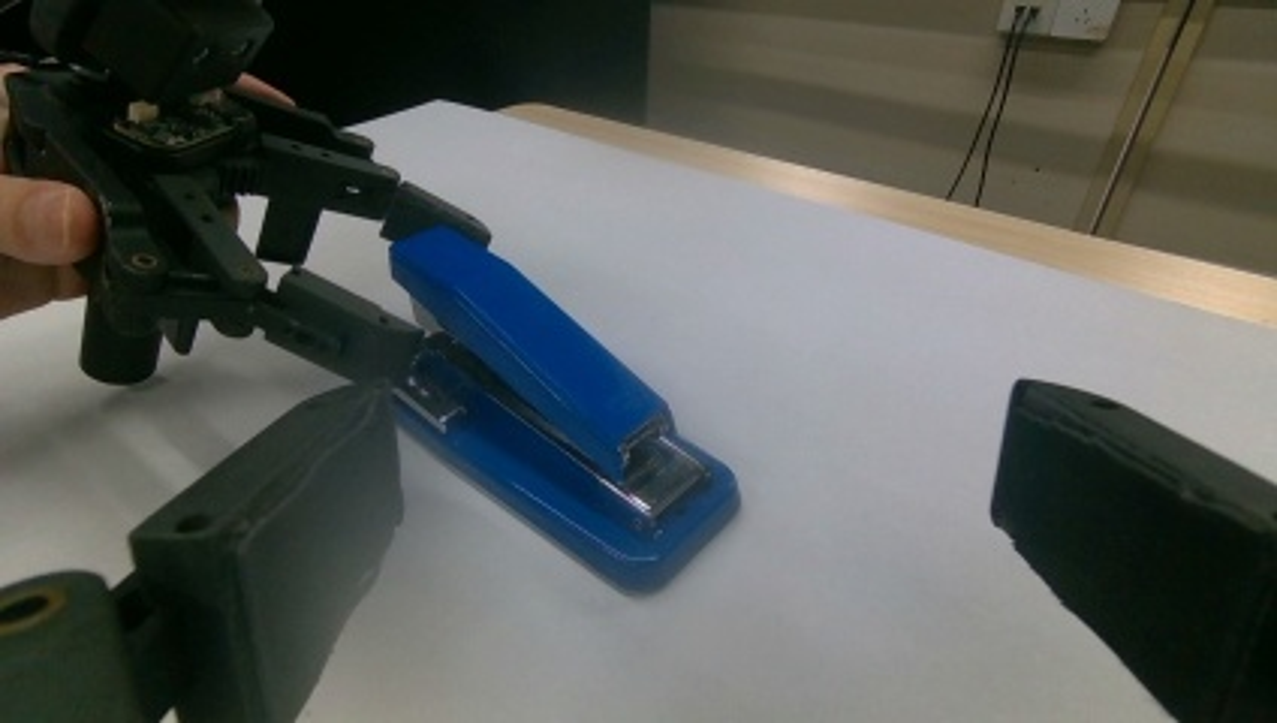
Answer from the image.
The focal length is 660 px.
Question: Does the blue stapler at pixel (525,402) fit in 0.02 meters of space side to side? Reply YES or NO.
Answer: NO

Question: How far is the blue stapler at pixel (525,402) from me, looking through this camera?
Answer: 0.20 meters

